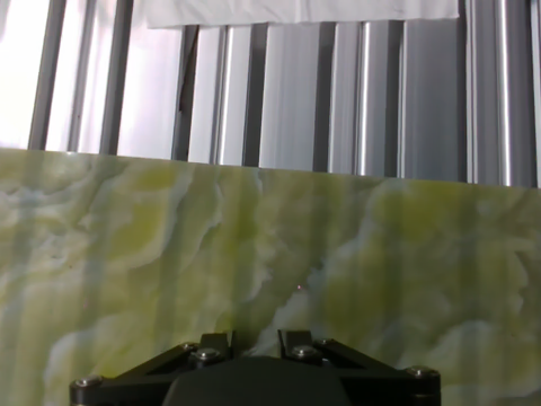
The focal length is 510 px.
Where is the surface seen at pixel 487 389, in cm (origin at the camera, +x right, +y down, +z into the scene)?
(11.1, 9.5, 26.4)

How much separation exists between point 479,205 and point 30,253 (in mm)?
244

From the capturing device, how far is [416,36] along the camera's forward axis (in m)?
0.300

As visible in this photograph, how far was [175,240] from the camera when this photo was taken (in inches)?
10.84

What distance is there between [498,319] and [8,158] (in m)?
0.278

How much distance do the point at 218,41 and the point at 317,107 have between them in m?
0.070

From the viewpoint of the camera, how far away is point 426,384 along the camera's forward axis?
12.5cm

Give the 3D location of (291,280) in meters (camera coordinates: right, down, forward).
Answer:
(0.011, 0.041, 0.272)

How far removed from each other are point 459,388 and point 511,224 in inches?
3.58

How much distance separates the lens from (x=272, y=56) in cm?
29.6

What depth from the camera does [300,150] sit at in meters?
0.287

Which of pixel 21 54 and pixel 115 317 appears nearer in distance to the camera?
pixel 115 317

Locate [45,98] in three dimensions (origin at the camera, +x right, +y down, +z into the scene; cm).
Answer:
(-12.8, -5.9, 29.0)

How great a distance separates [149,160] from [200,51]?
7.1cm

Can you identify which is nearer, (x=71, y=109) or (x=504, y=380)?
(x=504, y=380)

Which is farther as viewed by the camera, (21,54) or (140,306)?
(21,54)

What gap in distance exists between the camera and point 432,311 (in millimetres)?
270

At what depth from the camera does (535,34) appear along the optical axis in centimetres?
30.1

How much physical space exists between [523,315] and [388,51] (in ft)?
0.534

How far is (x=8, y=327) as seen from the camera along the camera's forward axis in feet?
0.873

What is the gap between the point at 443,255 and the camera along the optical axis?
10.85 inches
